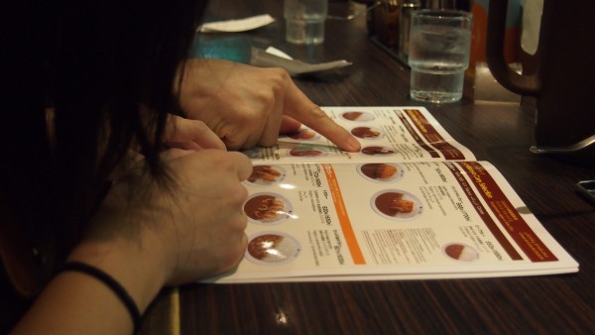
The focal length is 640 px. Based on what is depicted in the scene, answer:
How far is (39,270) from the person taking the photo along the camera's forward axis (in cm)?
52

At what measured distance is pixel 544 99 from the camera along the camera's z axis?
0.77 m

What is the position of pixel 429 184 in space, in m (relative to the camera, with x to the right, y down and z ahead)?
(0.14, 0.02, 0.69)

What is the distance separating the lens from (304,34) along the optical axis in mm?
1440

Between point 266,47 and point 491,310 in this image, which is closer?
point 491,310

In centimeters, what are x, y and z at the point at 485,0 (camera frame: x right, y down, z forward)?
(32, -28, 107)

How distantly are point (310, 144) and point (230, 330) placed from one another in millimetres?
396

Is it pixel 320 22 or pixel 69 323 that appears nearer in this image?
pixel 69 323

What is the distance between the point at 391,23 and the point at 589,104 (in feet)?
2.29

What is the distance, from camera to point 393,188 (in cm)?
68

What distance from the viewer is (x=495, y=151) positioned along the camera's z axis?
2.69 feet

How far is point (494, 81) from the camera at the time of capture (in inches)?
40.2

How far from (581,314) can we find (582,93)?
0.32 metres

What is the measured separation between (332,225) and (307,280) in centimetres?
9

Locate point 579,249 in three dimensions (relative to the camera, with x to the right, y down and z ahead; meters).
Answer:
(0.26, 0.08, 0.59)

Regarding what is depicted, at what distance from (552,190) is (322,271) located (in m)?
0.32

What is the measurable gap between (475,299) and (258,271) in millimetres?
178

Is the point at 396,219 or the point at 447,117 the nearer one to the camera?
the point at 396,219

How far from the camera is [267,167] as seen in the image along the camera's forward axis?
2.38ft

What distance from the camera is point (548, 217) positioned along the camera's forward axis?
0.64 m

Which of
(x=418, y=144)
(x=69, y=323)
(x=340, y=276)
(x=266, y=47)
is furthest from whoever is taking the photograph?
(x=266, y=47)

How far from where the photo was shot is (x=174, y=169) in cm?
55

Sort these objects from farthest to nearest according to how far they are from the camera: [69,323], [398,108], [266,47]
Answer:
[266,47] → [398,108] → [69,323]
